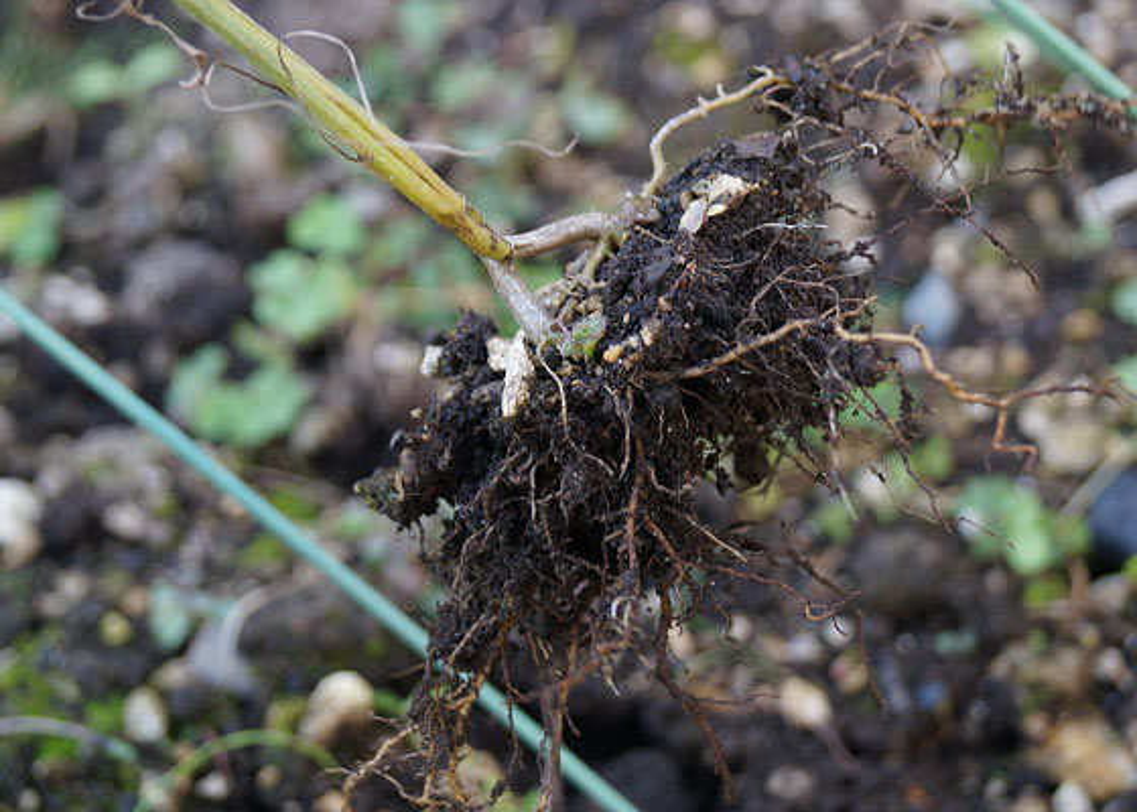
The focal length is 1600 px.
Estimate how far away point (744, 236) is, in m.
0.217
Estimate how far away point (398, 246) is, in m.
0.402
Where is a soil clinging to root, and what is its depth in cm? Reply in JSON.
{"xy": [664, 394], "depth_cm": 20.8}
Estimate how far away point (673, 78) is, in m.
0.436
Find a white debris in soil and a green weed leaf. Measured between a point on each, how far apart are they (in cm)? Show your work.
White debris in soil: at (516, 378), depth ~ 20.9 cm
Green weed leaf: at (1018, 526), depth ~ 31.9 cm
Difference in the image plane ~ 10.0 cm
Depth difference = 31.9 - 20.9 = 11.0 cm
Distance = sqrt(difference in the image plane**2 + depth difference**2) = sqrt(10.0**2 + 11.0**2) = 14.9 cm
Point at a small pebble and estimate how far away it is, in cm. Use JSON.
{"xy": [338, 705], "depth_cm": 29.8}
